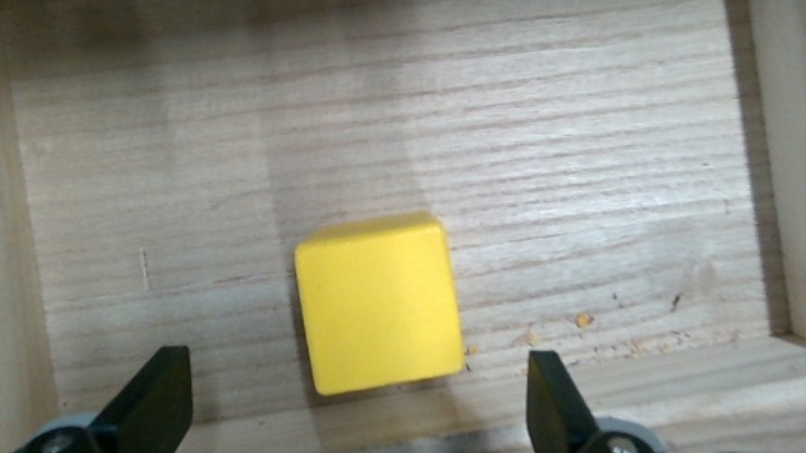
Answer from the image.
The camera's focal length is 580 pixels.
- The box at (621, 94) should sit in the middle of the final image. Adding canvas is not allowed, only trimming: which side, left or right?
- Left
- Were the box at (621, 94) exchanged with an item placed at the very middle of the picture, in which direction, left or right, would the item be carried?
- Right
